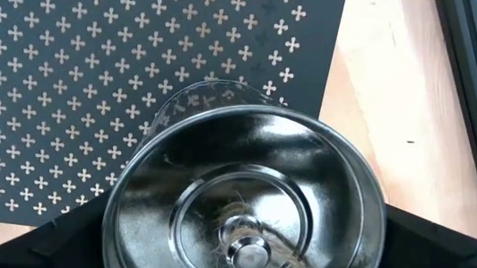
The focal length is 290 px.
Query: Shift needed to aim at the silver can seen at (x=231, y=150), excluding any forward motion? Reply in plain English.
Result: Move 0.2 inches left and 1.1 inches up to align with the silver can.
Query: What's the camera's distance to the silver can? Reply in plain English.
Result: Roughly 3.2 inches from the viewpoint.
